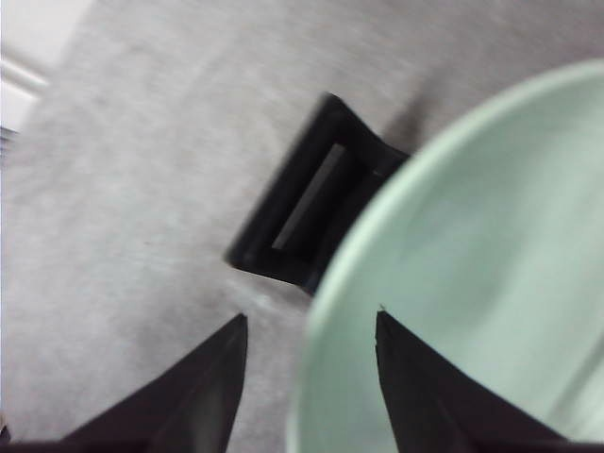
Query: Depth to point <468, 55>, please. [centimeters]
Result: 28.7 centimeters
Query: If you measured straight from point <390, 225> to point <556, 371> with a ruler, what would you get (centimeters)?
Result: 11.8 centimeters
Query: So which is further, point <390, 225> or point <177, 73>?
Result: point <177, 73>
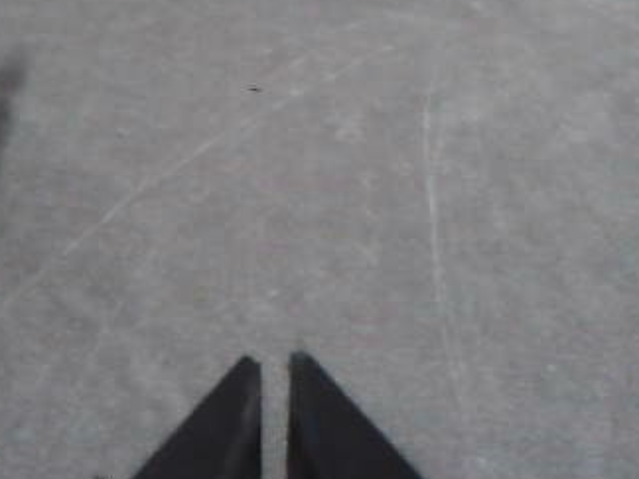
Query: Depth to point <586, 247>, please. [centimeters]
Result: 40.2 centimeters
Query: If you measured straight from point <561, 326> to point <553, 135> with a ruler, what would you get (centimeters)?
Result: 16.5 centimeters
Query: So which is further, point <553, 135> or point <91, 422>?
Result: point <553, 135>
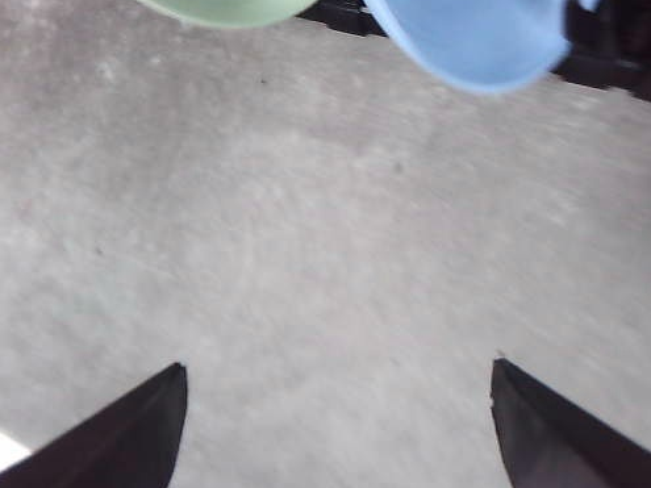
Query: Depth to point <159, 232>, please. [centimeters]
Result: 37.8 centimeters
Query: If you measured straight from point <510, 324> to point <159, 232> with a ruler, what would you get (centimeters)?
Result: 21.9 centimeters
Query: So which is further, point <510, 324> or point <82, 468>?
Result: point <510, 324>
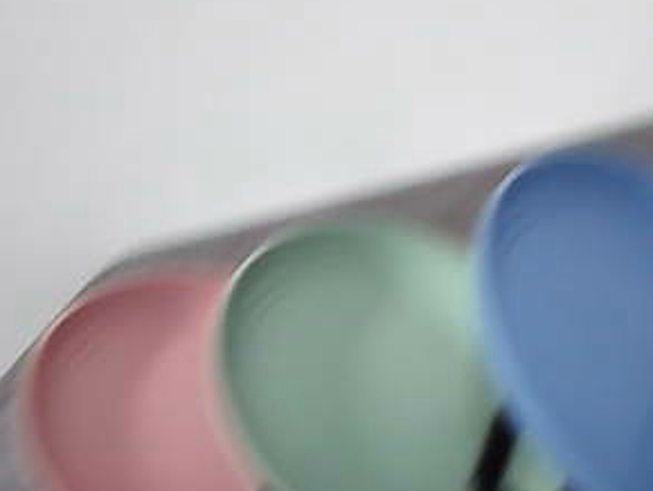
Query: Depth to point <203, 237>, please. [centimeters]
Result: 108.9 centimeters
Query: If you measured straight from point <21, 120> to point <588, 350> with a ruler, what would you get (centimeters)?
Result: 82.4 centimeters
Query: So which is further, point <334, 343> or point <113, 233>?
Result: point <113, 233>
